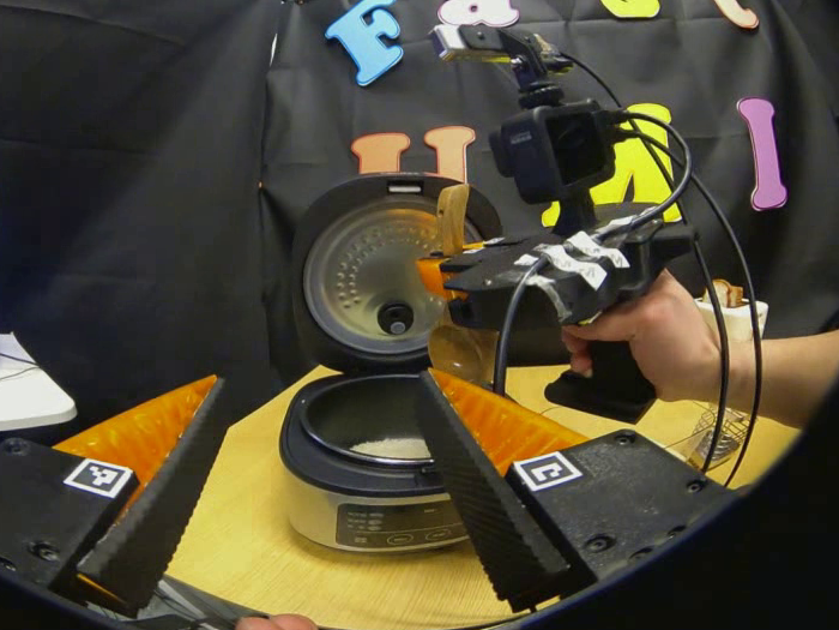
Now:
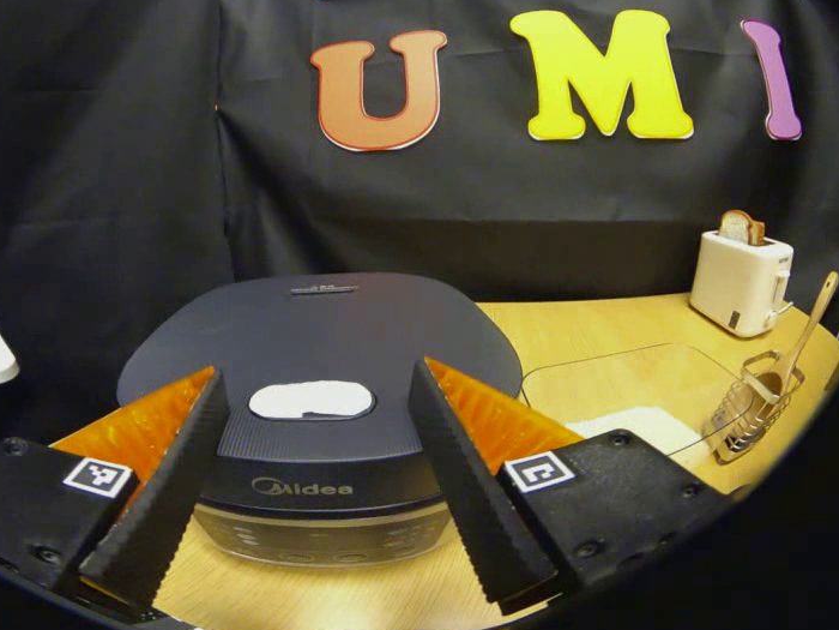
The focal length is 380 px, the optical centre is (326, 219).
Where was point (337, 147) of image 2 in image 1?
hidden
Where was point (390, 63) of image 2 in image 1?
[424, 156]
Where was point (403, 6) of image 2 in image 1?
[437, 100]
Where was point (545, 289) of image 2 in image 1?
[551, 355]
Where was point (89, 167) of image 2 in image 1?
[139, 229]
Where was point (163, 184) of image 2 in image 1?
[207, 251]
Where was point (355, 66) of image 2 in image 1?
[392, 157]
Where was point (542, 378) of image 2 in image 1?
hidden
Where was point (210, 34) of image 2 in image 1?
[255, 110]
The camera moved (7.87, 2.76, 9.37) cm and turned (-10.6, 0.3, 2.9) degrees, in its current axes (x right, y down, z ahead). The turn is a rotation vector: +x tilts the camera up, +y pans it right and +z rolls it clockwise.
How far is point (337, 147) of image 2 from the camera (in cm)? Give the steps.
Match in image 1: hidden, so can't triangulate
Depth ≈ 77.5 cm
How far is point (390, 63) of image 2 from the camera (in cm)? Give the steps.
Match in image 1: (424, 156)
Lens distortion: too large to triangulate
Depth ≈ 72.1 cm
